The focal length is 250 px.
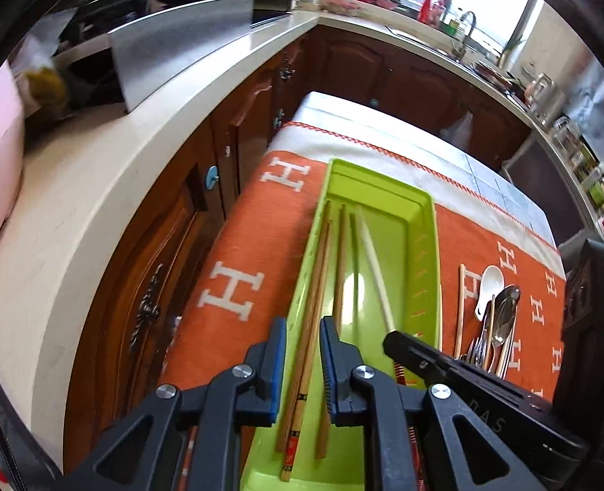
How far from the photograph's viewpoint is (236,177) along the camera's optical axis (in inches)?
18.69

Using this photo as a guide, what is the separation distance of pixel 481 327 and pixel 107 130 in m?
0.432

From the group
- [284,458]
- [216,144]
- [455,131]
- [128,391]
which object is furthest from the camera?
[455,131]

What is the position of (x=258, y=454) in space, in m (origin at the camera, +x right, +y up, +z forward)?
(-0.032, -0.155, 0.136)

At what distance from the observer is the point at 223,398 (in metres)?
0.062

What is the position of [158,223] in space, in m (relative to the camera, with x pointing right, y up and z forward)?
(-0.162, 0.027, 0.248)

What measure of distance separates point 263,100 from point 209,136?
269mm

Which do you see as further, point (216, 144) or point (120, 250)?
point (216, 144)

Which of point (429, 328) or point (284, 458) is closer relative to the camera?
point (284, 458)

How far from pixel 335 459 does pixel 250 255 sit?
19.4 centimetres

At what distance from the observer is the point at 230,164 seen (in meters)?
0.418

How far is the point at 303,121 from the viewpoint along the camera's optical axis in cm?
35.0

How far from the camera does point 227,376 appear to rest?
7.3 centimetres

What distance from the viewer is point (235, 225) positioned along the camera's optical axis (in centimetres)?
23.5

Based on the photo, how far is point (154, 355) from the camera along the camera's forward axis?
0.266 meters

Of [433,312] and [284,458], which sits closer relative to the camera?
[284,458]

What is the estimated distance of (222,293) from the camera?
199 mm

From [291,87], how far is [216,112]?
516 millimetres

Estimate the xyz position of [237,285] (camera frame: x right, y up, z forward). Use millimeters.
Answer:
(-55, -34, 205)

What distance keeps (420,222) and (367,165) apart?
0.376ft

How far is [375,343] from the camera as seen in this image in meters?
0.198

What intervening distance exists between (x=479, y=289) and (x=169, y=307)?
407 mm

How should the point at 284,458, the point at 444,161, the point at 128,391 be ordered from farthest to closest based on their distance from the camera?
the point at 444,161 → the point at 128,391 → the point at 284,458
